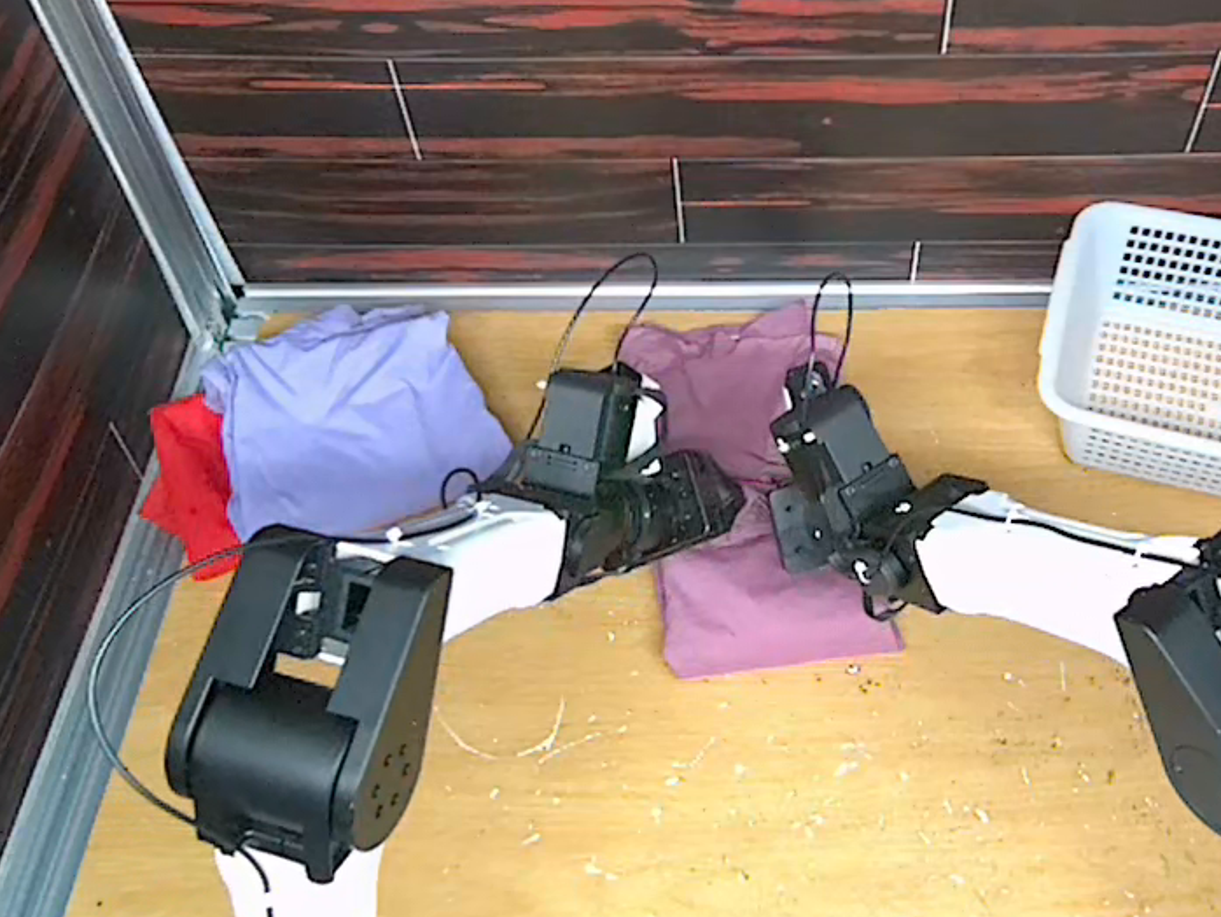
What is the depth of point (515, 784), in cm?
92.9
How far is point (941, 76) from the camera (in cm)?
106.4
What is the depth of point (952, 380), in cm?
117.5
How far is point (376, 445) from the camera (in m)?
1.05
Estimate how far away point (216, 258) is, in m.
1.22
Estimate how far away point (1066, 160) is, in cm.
113.0
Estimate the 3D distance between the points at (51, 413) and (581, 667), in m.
0.46
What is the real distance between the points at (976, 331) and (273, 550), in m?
0.78
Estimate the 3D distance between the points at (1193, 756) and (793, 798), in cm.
38.6
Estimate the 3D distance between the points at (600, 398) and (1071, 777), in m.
0.44
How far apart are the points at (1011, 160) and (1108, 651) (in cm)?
59.9
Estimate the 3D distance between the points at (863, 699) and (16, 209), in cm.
73.0
